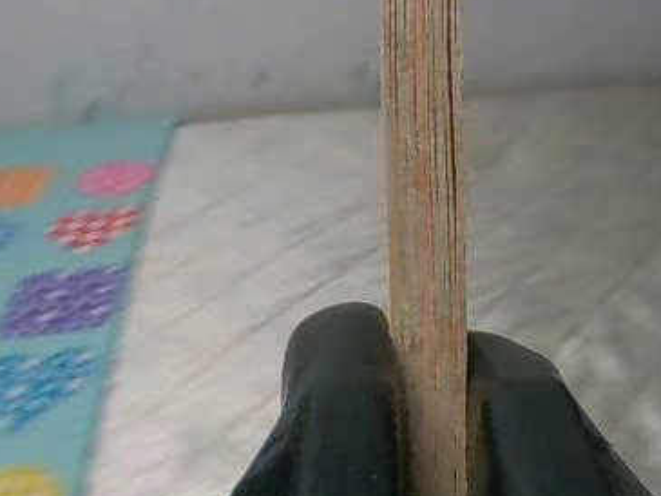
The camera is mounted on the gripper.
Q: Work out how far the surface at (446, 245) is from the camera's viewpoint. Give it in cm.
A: 8.1 cm
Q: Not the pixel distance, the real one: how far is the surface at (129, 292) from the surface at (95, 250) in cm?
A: 11.3 cm
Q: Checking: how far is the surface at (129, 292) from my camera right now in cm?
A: 87.7 cm
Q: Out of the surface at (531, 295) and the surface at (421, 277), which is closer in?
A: the surface at (421, 277)
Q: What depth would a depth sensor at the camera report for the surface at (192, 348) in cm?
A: 77.3 cm
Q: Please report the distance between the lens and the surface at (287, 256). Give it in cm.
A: 92.0 cm
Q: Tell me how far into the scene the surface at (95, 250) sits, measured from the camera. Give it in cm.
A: 95.7 cm
